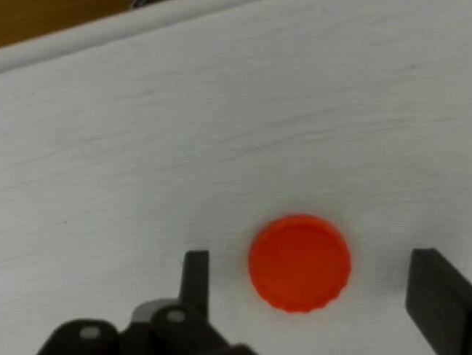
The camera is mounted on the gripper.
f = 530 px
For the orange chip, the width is 3.3 cm.
